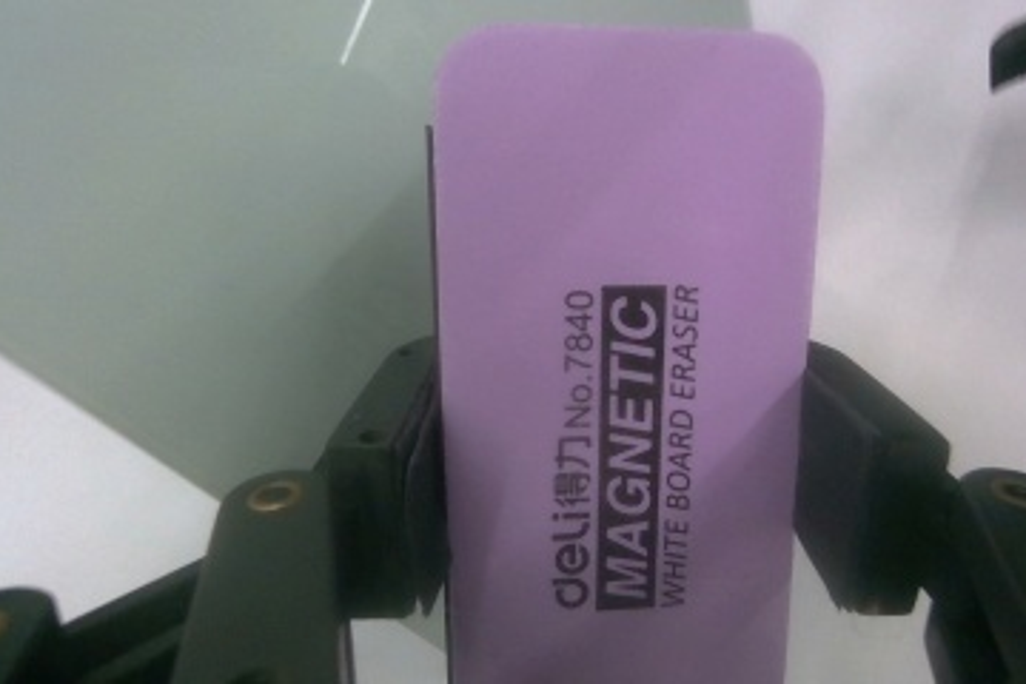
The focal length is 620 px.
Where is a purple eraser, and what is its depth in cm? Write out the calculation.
Pixel: (631, 138)
Opposite edges: (443, 356), (805, 356)
Apparent size = 805 - 443 = 362 px
Real size ≈ 4.8 cm
Depth = focal length · real size / apparent size = 620 · 4.8 / 362 = 8.2 cm
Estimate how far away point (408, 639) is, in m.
0.212
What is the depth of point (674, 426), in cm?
8.2
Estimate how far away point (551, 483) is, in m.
0.082
